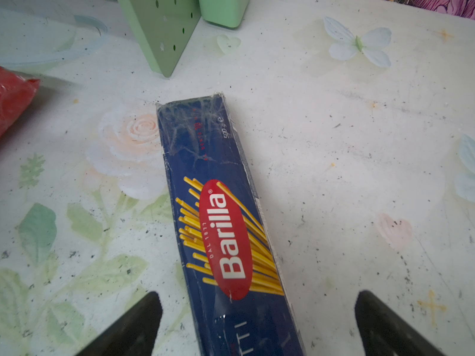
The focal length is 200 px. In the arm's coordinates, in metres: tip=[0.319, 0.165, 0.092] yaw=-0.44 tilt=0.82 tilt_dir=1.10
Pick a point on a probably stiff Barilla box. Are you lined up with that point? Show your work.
Probably stiff Barilla box: at (243, 319)
Going straight down, the gripper lands at: (253, 291)
Offset right in the image ≈ -0.006 m
Offset up in the image ≈ -0.015 m
Image right, in the arm's axes = (cos(yaw), sin(yaw)) = (cos(-0.44), sin(-0.44)) = (0.905, -0.426)
Image up, in the arm's axes = (-sin(yaw), cos(yaw)) = (0.426, 0.905)
Move = offset right · image right + offset up · image up = -0.006 · (0.905, -0.426) + (-0.015) · (0.426, 0.905) = (-0.012, -0.011) m
New position = tip + move = (0.319, 0.165) + (-0.012, -0.011) = (0.307, 0.154) m
Length of the move = √((-0.012)² + (-0.011)²) = 0.016 m
Lined up (within 0.02 m)? 0.016 < 0.02, so yes
